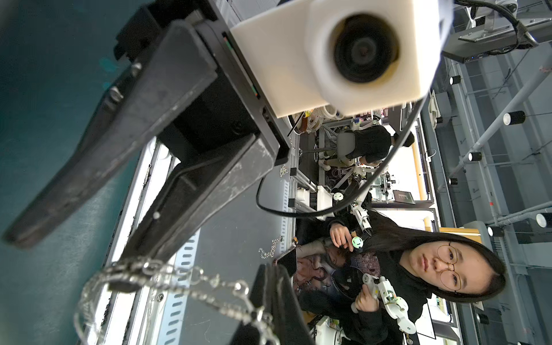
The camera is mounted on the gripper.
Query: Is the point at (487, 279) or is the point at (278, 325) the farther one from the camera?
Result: The point at (487, 279) is the more distant one.
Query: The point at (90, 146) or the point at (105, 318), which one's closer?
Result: The closer one is the point at (90, 146).
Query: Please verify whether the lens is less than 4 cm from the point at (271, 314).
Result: No
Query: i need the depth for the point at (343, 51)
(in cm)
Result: 6.6 cm.
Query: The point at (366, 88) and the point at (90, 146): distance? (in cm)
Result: Around 9.3 cm, point to point.
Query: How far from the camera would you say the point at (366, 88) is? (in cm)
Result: 6.8 cm or so.
